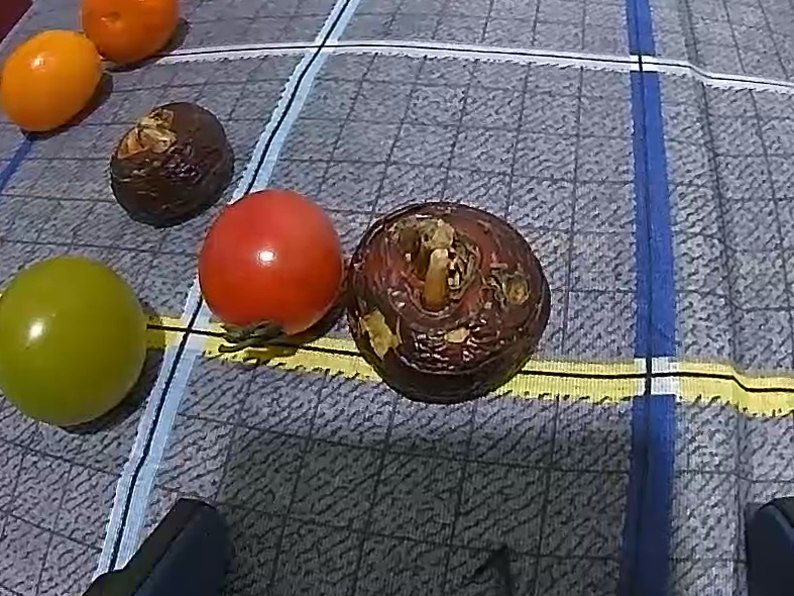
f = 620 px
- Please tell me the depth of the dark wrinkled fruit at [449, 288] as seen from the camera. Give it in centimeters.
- Close to 11 centimeters.
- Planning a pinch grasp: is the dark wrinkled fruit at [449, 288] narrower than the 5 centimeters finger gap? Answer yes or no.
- yes
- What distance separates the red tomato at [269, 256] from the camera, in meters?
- It's about 0.11 meters away.
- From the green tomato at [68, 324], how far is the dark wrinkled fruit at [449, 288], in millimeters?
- Best guess: 76 millimeters.
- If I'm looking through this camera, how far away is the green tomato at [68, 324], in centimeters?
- The green tomato at [68, 324] sits about 10 centimeters away.
